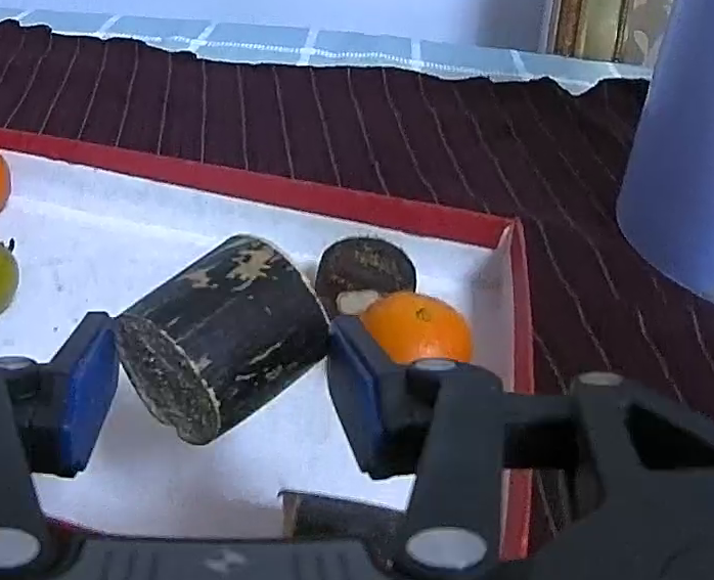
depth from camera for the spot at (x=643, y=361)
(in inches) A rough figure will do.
12
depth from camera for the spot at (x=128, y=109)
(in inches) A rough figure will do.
18
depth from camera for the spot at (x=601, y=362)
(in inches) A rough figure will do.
12
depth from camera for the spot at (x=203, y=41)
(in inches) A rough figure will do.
23
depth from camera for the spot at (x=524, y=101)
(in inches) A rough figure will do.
21
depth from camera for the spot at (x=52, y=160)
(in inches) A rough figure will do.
13
